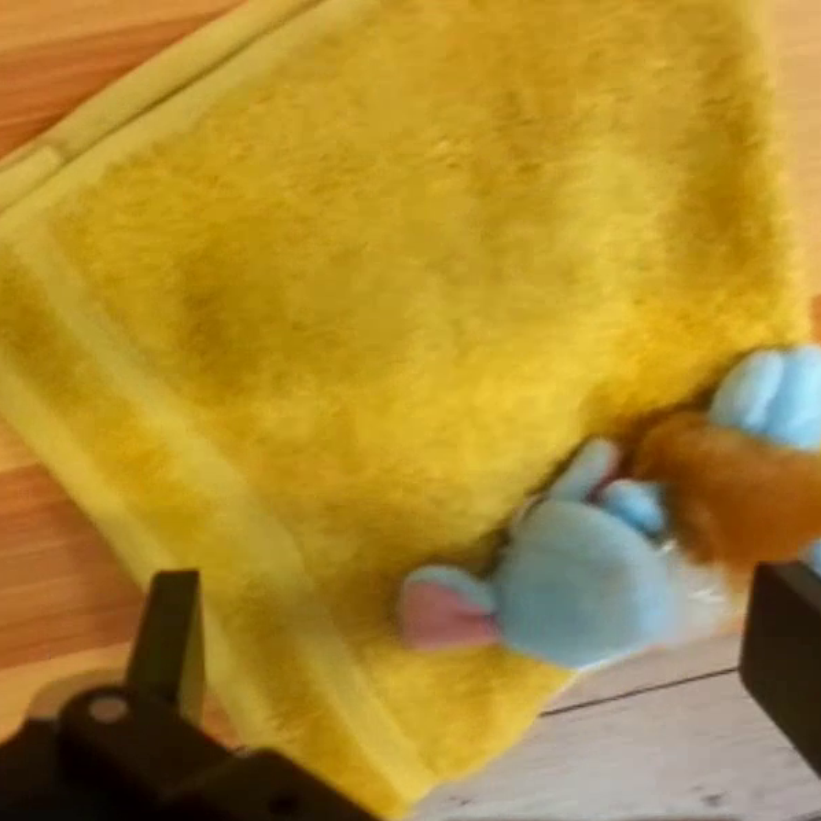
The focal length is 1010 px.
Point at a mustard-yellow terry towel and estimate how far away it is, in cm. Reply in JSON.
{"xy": [390, 249], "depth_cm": 21.5}
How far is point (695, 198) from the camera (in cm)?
21.8
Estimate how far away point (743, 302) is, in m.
0.229
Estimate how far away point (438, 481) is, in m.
0.239
